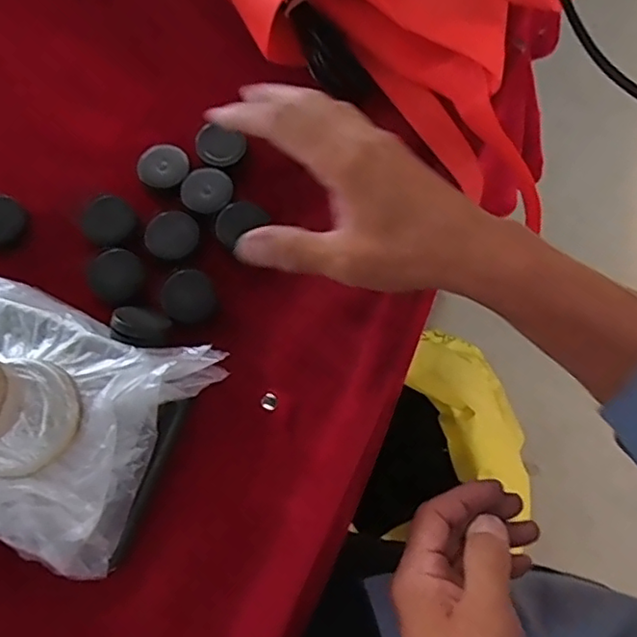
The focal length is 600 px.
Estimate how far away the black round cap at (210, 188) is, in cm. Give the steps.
Opposite edges: (179, 191), (233, 191)
Actual size ≈ 3.4 cm
Size in the image = 233 − 179 = 54 px
Depth = focal length × actual size ÷ size in the image = 600 × 3.4 ÷ 54 = 37.8 cm
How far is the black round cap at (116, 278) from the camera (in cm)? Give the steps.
Opposite edges: (87, 276), (146, 276)
Actual size ≈ 3.6 cm
Size in the image = 146 − 87 = 59 px
Depth = focal length × actual size ÷ size in the image = 600 × 3.6 ÷ 59 = 36.6 cm
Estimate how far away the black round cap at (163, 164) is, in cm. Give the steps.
Opposite edges: (136, 167), (190, 167)
Actual size ≈ 3.4 cm
Size in the image = 190 − 136 = 54 px
Depth = focal length × actual size ÷ size in the image = 600 × 3.4 ÷ 54 = 37.8 cm
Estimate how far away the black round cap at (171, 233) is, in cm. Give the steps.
Opposite edges: (143, 236), (199, 235)
Actual size ≈ 3.4 cm
Size in the image = √((199 − 143)² + (236 − 235)²) = 56 px
Depth = focal length × actual size ÷ size in the image = 600 × 3.4 ÷ 56 = 36.4 cm
